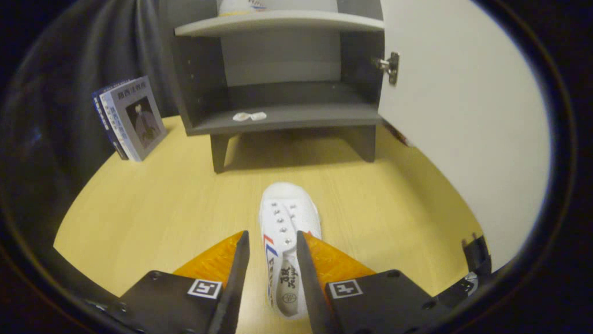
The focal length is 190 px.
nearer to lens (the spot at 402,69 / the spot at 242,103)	the spot at 402,69
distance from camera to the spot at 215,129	27.6 cm
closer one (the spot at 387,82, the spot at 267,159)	the spot at 387,82
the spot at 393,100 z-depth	25.6 cm
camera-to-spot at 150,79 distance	56.2 cm
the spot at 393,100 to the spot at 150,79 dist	91.1 cm
